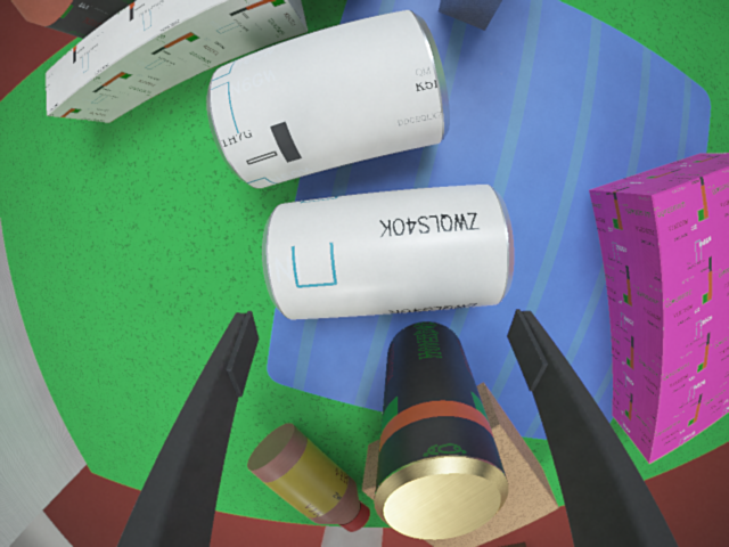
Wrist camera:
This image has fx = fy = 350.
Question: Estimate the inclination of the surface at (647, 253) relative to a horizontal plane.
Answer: 90°.

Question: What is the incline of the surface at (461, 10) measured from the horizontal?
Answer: 90°.

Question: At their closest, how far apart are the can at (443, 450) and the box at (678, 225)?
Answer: 119 millimetres.

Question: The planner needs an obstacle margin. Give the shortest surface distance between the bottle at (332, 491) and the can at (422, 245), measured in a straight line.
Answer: 102 millimetres.

